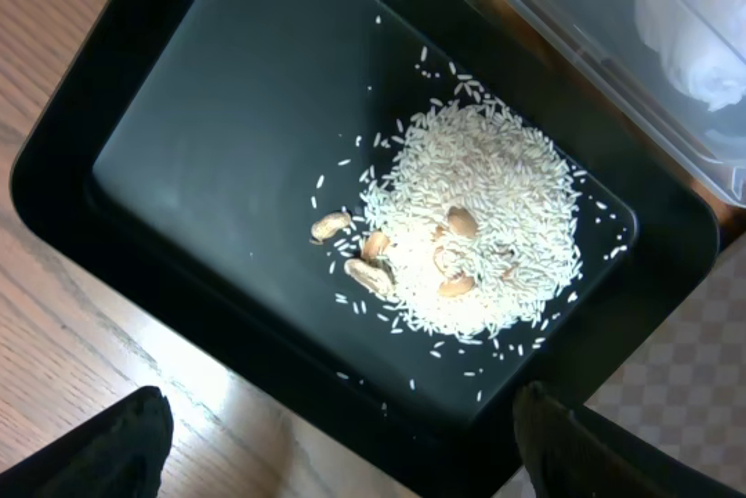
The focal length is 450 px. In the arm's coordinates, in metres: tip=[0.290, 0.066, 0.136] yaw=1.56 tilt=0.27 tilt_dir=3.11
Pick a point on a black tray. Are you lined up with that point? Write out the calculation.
Black tray: pixel (213, 139)
Going straight down, the gripper lands at: (336, 261)
Error right in the image ≈ -0.063 m
Error up in the image ≈ 0.062 m
Image right, in the arm's axes = (cos(yaw), sin(yaw)) = (cos(1.56), sin(1.56)) = (0.011, 1.000)
Image up, in the arm's axes = (-sin(yaw), cos(yaw)) = (-1.000, 0.011)
Move = error right × image right + error up × image up = -0.063 × (0.011, 1.000) + 0.062 × (-1.000, 0.011) = (-0.063, -0.062) m
New position = tip + move = (0.290, 0.066) + (-0.063, -0.062) = (0.227, 0.004) m
Length of the move = √((-0.063)² + (-0.062)²) = 0.088 m
Lined up (within 0.02 m)? 0.088 ≥ 0.02, so no
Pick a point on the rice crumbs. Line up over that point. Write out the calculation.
Rice crumbs: pixel (474, 249)
Going straight down, the gripper lands at: (336, 261)
Error right in the image ≈ 0.071 m
Error up in the image ≈ 0.009 m
Image right, in the arm's axes = (cos(yaw), sin(yaw)) = (cos(1.56), sin(1.56)) = (0.011, 1.000)
Image up, in the arm's axes = (-sin(yaw), cos(yaw)) = (-1.000, 0.011)
Move = error right × image right + error up × image up = 0.071 × (0.011, 1.000) + 0.009 × (-1.000, 0.011) = (-0.008, 0.071) m
New position = tip + move = (0.290, 0.066) + (-0.008, 0.071) = (0.282, 0.137) m
Length of the move = √((-0.008)² + 0.071²) = 0.071 m
Lined up already (within 0.02 m)? 0.071 ≥ 0.02, so no
